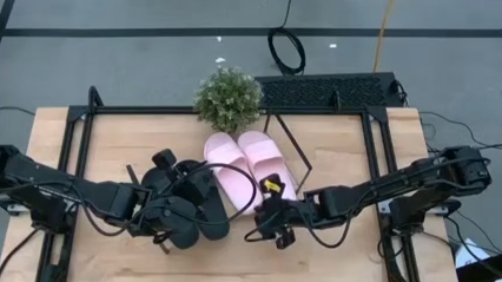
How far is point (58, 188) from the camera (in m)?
0.653
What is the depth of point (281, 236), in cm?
90.5
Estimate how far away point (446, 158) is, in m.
0.711
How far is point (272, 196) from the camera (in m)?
0.907
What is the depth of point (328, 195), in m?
0.774
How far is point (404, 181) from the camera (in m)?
0.688
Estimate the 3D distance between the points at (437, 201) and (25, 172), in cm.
80.6
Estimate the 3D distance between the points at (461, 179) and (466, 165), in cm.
2.6
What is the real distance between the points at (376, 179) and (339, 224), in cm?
11.8
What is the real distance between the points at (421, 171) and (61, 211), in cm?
80.0
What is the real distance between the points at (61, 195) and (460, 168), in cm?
71.4
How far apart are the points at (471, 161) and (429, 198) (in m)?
0.146
